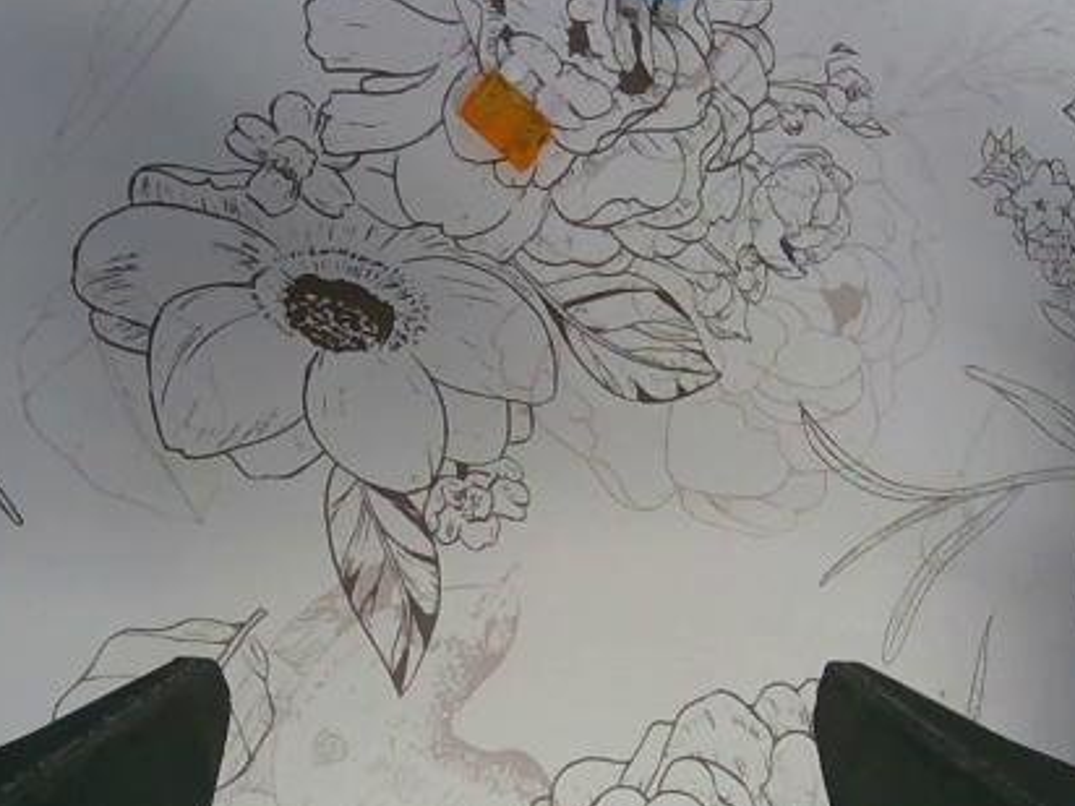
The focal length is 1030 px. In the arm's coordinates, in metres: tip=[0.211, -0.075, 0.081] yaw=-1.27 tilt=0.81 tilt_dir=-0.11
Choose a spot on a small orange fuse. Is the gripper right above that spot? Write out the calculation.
Small orange fuse: pixel (502, 110)
Where the gripper would land: (358, 589)
Gap right in the picture ~ 0.033 m
Gap up in the picture ~ 0.101 m
Picture right, in the arm's axes = (cos(yaw), sin(yaw)) = (cos(-1.27), sin(-1.27)) = (0.296, -0.955)
Picture up, in the arm's axes = (-sin(yaw), cos(yaw)) = (0.955, 0.296)
Move = gap right * picture right + gap up * picture up = 0.033 * (0.296, -0.955) + 0.101 * (0.955, 0.296) = (0.106, -0.002) m
New position = tip + move = (0.211, -0.075) + (0.106, -0.002) = (0.317, -0.077) m
Length of the move = sqrt(0.106**2 + (-0.002)**2) = 0.106 m
Lined up (within 0.02 m)? 0.106 >= 0.02, so no
